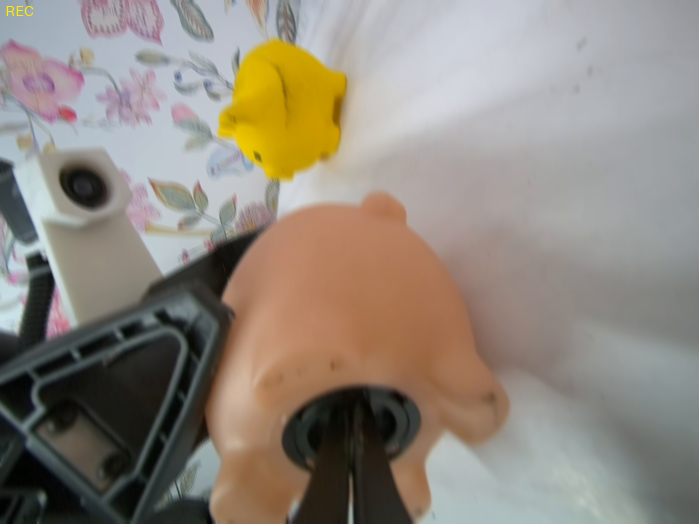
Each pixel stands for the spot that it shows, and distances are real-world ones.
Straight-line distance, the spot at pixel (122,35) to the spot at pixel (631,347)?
70.5 cm
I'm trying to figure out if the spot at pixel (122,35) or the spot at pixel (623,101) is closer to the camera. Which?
The spot at pixel (623,101)
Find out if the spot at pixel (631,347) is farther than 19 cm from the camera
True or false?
False
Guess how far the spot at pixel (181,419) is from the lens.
8.6 cm
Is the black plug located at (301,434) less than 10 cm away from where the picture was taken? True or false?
True
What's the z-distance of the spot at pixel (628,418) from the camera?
7.9 cm
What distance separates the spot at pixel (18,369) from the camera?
8.6 cm
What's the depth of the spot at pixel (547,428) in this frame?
9.7 cm
